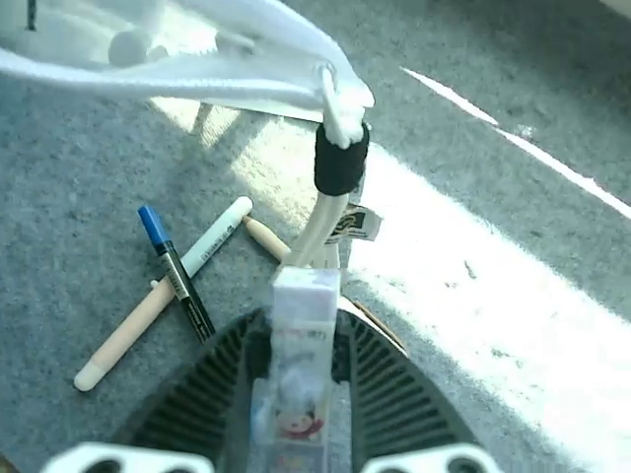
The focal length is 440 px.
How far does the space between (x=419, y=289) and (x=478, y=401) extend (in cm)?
7.1

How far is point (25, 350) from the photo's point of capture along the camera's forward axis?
254 millimetres

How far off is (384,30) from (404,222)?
0.530 feet

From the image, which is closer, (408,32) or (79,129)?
(79,129)

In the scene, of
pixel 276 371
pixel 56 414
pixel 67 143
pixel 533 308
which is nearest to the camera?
pixel 276 371

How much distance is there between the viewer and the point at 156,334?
26.1cm

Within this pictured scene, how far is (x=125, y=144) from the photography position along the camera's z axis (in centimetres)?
30.2

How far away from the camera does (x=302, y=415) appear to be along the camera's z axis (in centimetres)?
11.9

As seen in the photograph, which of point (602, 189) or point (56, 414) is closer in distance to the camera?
point (56, 414)

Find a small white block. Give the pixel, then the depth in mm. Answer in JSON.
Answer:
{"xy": [301, 336], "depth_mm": 116}

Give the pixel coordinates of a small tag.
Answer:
(355,223)

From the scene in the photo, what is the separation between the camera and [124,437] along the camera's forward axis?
7.8 centimetres

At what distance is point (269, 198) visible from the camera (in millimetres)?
294

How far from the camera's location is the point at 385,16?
1.155ft

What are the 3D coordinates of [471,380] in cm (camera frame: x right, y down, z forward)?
(8.4, 8.3, 25.8)

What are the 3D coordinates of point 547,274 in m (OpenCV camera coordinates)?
(0.140, 0.024, 0.283)

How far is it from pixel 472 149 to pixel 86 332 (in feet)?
0.901

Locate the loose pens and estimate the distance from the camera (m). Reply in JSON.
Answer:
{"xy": [178, 281], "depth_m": 0.258}

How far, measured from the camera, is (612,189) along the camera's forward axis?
30.7cm

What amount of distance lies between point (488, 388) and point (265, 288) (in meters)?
0.143
